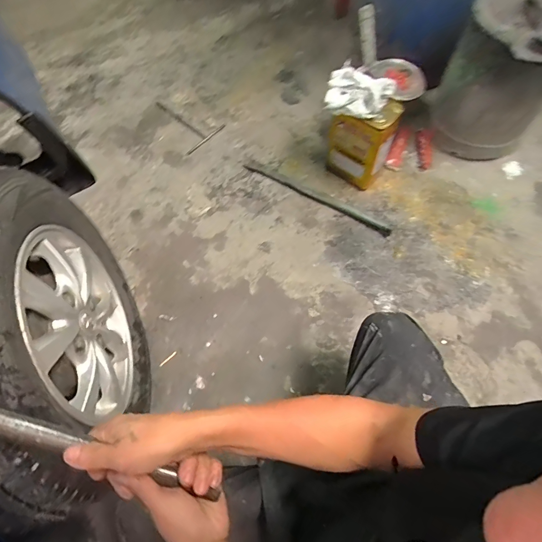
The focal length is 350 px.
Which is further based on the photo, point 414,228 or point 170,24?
point 170,24

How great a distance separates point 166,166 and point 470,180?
41.30 inches

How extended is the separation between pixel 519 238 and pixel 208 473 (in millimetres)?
1013

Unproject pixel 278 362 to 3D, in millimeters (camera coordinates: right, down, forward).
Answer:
(19, 244, 932)

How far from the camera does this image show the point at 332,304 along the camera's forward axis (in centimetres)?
101.7

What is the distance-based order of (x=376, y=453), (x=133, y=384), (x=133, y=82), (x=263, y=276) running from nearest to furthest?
(x=376, y=453)
(x=133, y=384)
(x=263, y=276)
(x=133, y=82)

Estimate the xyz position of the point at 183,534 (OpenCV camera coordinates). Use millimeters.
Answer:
(-90, 271, 359)

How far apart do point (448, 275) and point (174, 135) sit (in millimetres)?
1087

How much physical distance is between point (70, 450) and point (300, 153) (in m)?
1.18

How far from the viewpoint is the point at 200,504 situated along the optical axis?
396mm

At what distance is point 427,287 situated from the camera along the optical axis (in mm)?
985

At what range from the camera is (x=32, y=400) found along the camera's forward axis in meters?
0.44

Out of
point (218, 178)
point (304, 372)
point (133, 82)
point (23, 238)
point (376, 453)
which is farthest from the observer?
point (133, 82)

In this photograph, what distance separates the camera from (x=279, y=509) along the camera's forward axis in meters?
0.50

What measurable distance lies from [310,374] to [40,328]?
62.3 cm

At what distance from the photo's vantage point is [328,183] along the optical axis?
1.25 metres

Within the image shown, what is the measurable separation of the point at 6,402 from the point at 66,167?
570 millimetres

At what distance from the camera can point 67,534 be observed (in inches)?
33.13

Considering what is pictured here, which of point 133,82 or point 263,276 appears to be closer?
point 263,276

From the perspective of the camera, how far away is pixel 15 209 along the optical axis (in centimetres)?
53.9

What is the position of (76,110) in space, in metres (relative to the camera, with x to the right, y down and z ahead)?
(-0.772, -0.635, 1.380)

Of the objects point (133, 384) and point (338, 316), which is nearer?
point (133, 384)

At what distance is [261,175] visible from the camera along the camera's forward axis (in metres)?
1.23
